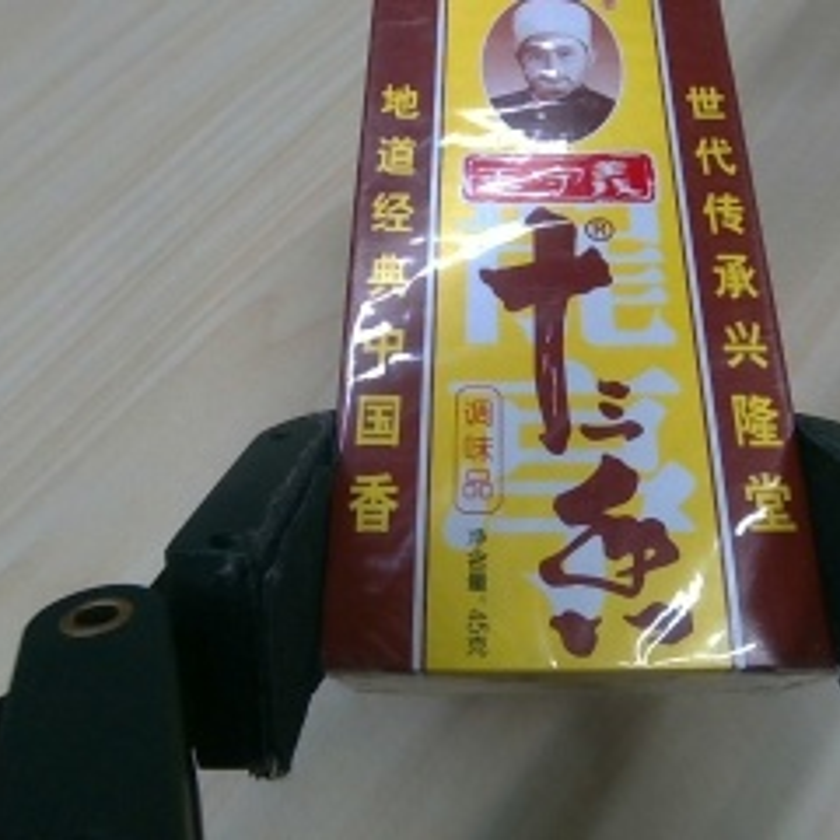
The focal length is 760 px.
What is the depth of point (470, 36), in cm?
10.6
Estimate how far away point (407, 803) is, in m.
0.131
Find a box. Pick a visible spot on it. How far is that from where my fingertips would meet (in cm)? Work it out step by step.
Where the fingertips would meet: pixel (566, 463), depth ≈ 11.2 cm
Box: pixel (572, 516), depth ≈ 7.9 cm
Forward = object depth - fingertip depth = 7.9 - 11.2 = -3.3 cm
Right of the fingertips ≈ -0.2 cm
Down from the fingertips ≈ 0.4 cm
Straight-line distance = √(forward² + right² + down²) = √((-3.3)² + (-0.2)² + 0.4²) = 3.3 cm
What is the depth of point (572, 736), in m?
0.132
